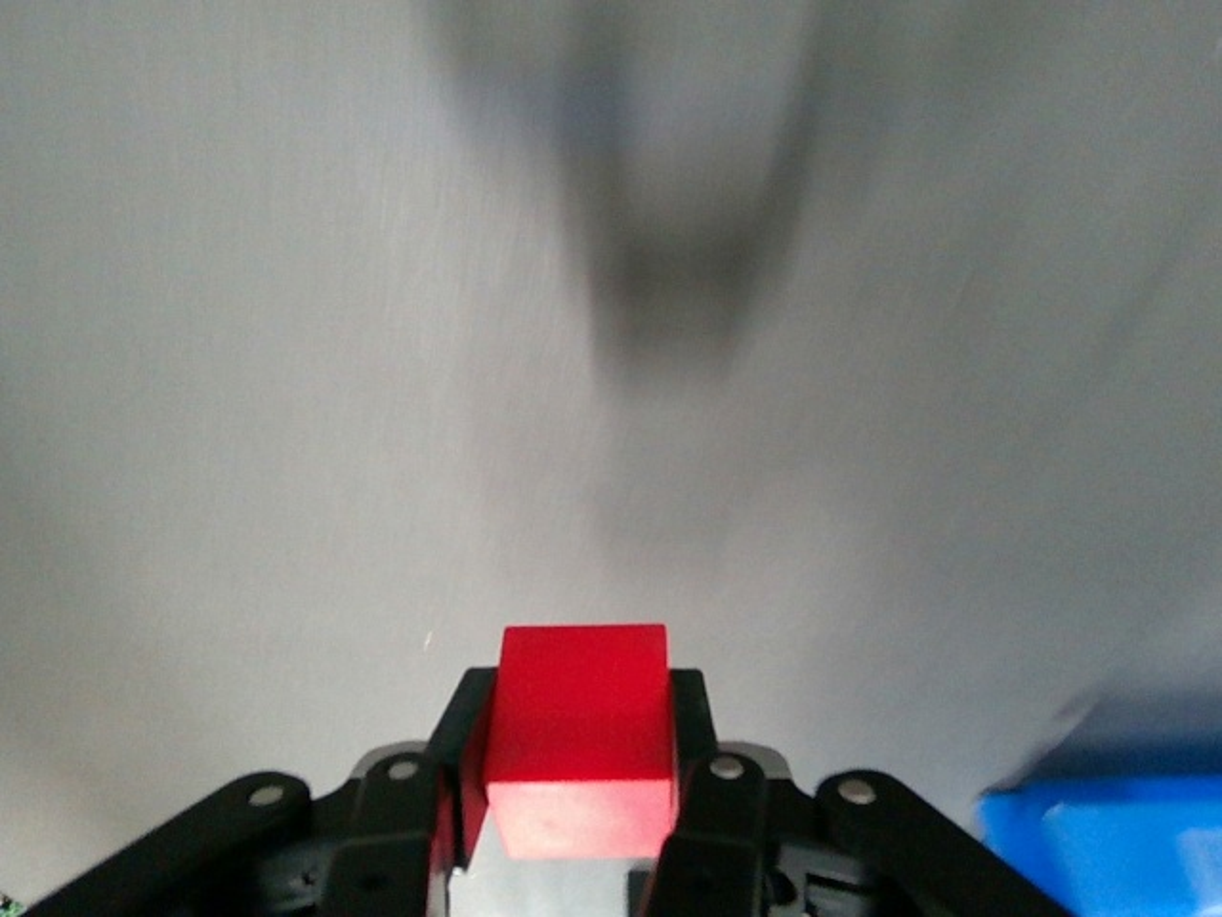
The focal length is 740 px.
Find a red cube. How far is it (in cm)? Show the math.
Position in the image: (579, 763)
Edges: (580, 627), (580, 856)
Apparent size = 856 - 627 = 229 px
Real size ≈ 4.5 cm
Depth = focal length × real size / apparent size = 740 × 4.5 / 229 = 14.5 cm
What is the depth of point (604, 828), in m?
0.143
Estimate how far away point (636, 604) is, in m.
0.273
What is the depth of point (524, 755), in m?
0.135
